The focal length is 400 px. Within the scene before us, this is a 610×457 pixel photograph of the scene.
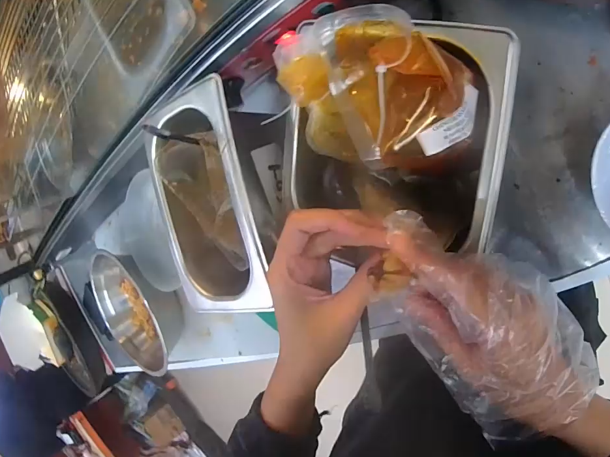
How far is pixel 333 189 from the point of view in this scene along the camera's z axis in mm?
312

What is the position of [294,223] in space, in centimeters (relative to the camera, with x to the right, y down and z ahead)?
(-0.6, -0.3, 24.2)

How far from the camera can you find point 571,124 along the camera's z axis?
25.5cm

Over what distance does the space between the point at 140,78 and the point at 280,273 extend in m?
0.217

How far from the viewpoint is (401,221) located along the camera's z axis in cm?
23.5

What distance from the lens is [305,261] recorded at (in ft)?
0.843

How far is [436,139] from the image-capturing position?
0.224m

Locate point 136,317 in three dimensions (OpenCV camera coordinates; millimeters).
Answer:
(-301, 157, 656)

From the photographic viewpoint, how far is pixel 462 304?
194mm

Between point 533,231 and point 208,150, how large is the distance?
265 mm

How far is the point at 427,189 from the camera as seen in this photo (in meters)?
0.305

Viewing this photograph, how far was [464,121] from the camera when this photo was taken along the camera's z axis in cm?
20.8

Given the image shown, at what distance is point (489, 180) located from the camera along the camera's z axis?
0.221 meters

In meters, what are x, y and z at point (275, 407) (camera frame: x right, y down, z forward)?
(-0.026, 0.134, 0.282)
